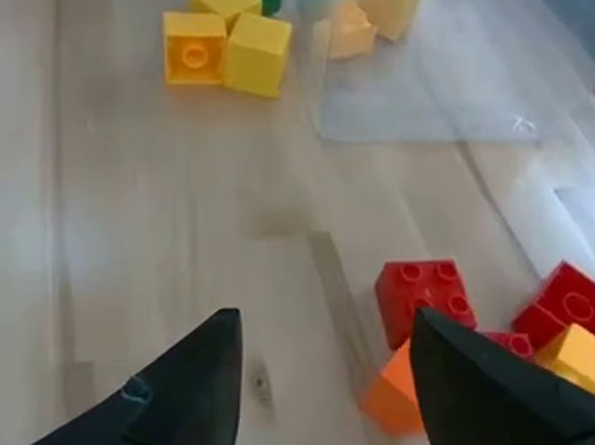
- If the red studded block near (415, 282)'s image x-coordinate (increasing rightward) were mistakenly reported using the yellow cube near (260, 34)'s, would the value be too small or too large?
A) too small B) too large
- A
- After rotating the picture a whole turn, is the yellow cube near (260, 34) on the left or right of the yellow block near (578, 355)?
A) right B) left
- B
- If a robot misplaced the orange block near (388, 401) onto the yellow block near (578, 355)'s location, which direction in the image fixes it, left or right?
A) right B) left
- B
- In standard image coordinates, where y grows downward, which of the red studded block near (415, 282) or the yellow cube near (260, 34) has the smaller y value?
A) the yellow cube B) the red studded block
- A
